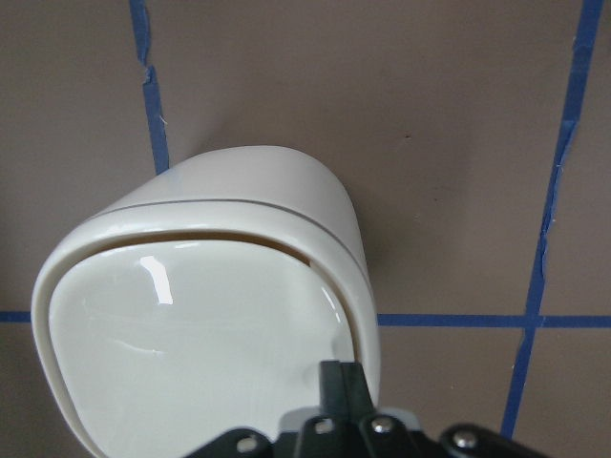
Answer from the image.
<question>What's the depth of point x=443, y=281 in this frame?</question>
<answer>It's roughly 29.5 centimetres from the lens.</answer>
<question>depth from camera for point x=418, y=190</question>
<answer>Point x=418, y=190 sits about 27.1 centimetres away.</answer>
<question>Point x=91, y=351 closer than point x=163, y=88? Reply YES or NO.</question>
<answer>YES.</answer>
<question>the depth at point x=433, y=327?</question>
<answer>31.0 centimetres.</answer>
